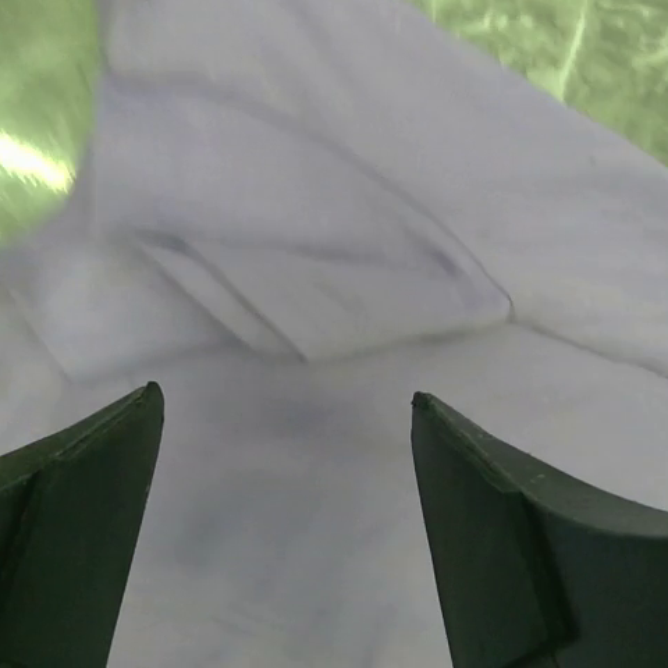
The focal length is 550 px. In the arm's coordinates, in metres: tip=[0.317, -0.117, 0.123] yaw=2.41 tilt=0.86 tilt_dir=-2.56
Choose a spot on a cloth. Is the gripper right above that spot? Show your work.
Cloth: pixel (329, 216)
Spot straight below the gripper: (228, 361)
Error right in the picture ≈ 0.043 m
Error up in the picture ≈ 0.067 m
Picture right, in the arm's axes = (cos(yaw), sin(yaw)) = (cos(2.41), sin(2.41)) = (-0.744, 0.668)
Picture up, in the arm's axes = (-sin(yaw), cos(yaw)) = (-0.668, -0.744)
Move = error right × picture right + error up × picture up = 0.043 × (-0.744, 0.668) + 0.067 × (-0.668, -0.744) = (-0.077, -0.021) m
New position = tip + move = (0.317, -0.117) + (-0.077, -0.021) = (0.240, -0.138) m
Length of the move = √((-0.077)² + (-0.021)²) = 0.080 m
Lined up (within 0.02 m)? 0.080 ≥ 0.02, so no
